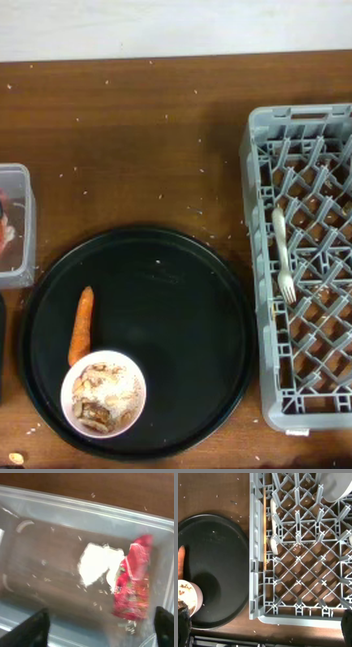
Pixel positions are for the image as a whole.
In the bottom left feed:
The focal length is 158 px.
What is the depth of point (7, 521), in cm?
30.6
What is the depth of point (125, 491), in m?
0.316
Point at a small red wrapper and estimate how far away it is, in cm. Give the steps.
Pixel: (134, 586)
Endpoints: (117, 577), (149, 579)
Span in the image = sqrt((149 - 117)**2 + (579 - 577)**2) = 32 px
Actual span ~ 5.7 cm
Distance from the camera = focal length * actual span / span in the image = 158 * 5.7 / 32 = 28.1 cm
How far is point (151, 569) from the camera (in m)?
0.283
